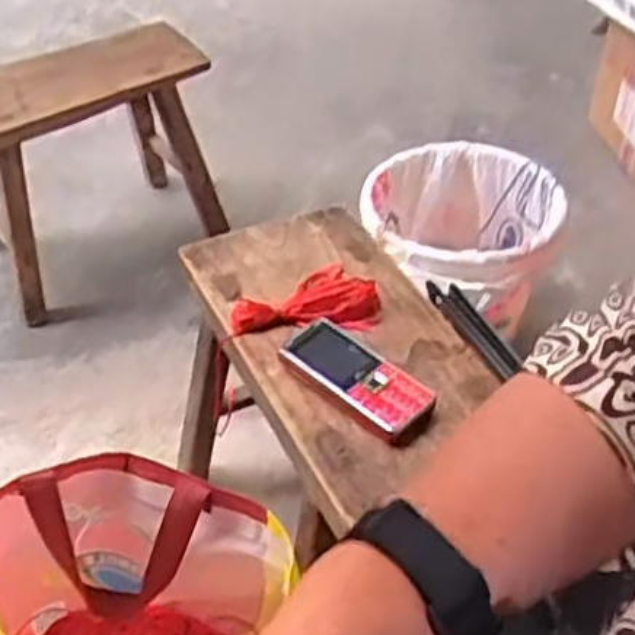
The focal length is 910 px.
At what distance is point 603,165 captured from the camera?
1336 mm

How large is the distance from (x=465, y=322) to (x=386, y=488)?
167 millimetres

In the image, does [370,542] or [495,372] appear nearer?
[370,542]

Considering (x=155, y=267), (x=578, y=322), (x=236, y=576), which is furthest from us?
(x=155, y=267)

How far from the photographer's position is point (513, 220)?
1.079 metres

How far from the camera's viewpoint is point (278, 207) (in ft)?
5.057

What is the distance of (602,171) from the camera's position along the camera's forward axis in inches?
52.69

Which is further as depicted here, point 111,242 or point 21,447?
point 111,242

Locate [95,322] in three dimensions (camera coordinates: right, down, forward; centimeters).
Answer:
(-28.8, 0.7, 117.2)

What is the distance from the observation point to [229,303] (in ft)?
2.580

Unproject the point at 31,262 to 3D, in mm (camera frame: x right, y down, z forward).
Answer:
(-360, -69, 1132)

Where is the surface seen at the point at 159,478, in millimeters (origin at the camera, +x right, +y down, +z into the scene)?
(-120, 123, 691)

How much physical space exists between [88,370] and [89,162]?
1.422 feet

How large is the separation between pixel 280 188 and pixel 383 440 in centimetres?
89.4

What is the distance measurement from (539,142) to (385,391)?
2.656ft

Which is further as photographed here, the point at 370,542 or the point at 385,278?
the point at 385,278

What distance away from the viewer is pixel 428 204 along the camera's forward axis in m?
1.106

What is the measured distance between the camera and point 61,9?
1.690 meters

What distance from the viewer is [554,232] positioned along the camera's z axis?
0.963 m

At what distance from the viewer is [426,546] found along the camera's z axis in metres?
0.328

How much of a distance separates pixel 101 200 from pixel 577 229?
72.7 cm

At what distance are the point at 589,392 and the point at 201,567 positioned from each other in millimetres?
503

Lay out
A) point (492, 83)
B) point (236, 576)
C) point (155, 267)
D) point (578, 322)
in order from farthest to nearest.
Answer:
point (492, 83) > point (155, 267) > point (236, 576) > point (578, 322)
